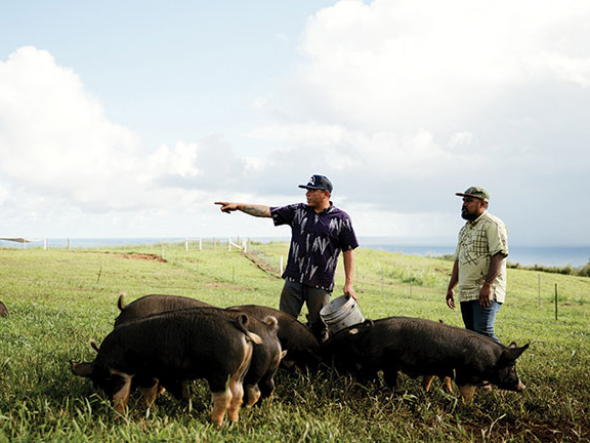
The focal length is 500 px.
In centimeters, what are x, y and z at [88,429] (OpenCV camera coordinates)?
(-165, 166, 398)

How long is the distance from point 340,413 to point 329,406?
16 cm

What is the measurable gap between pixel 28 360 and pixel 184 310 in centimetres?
276

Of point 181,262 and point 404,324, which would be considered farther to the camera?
point 181,262

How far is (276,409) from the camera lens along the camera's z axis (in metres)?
4.67

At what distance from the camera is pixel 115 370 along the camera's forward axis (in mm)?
4439

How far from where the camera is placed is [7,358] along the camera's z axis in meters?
5.89

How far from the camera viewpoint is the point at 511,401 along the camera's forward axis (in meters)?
5.43

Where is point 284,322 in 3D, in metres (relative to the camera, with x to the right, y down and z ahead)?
(-0.12, 1.15, 5.72)

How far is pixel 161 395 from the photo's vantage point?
5.09m

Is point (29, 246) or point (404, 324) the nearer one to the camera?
point (404, 324)

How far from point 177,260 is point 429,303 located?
20.3 metres

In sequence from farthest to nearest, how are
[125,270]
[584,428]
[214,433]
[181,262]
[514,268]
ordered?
[514,268] → [181,262] → [125,270] → [584,428] → [214,433]

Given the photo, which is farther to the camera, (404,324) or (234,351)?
(404,324)

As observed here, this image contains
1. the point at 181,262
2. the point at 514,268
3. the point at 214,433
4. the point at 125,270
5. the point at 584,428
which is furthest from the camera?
the point at 514,268

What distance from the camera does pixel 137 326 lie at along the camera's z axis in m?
4.52

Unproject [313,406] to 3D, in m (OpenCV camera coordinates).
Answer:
(0.18, 1.81, 4.90)

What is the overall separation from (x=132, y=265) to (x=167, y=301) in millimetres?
26491

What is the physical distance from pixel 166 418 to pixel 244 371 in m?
0.74

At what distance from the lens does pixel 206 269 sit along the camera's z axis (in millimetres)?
33063

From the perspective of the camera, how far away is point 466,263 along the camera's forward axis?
663cm

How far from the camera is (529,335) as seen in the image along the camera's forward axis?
11629mm

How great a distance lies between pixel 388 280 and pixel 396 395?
29.9 m
